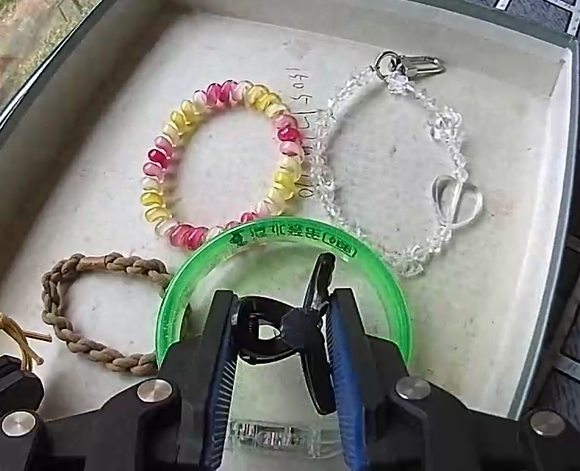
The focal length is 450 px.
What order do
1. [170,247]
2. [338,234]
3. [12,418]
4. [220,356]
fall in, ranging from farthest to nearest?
[170,247] > [338,234] > [220,356] > [12,418]

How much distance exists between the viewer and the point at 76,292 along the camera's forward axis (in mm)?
160

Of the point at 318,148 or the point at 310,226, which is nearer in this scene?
the point at 310,226

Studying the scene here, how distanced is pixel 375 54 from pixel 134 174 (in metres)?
0.11

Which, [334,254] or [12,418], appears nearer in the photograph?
[12,418]

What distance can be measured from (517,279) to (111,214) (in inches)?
6.03

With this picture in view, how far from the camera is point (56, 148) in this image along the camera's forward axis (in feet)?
0.61

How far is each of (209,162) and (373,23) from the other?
91 mm

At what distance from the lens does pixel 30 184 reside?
0.18 m

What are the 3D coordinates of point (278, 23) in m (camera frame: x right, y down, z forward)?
(-0.005, -0.099, 0.196)

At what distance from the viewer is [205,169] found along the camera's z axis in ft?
0.56

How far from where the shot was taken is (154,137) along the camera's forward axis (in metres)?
0.18

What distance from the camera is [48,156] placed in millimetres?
184

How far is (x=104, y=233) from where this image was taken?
16.8cm

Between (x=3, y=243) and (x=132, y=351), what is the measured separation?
84 mm

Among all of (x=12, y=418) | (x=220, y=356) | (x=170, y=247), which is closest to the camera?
(x=12, y=418)

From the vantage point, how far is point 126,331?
0.497ft

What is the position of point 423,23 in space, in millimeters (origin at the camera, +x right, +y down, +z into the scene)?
(55, -85, 165)

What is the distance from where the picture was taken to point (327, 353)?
0.404ft

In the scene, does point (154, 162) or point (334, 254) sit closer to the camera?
point (334, 254)

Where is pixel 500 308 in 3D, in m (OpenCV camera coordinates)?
(0.069, 0.025, 0.137)

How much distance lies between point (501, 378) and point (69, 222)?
6.73 inches

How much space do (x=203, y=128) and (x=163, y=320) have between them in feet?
0.28
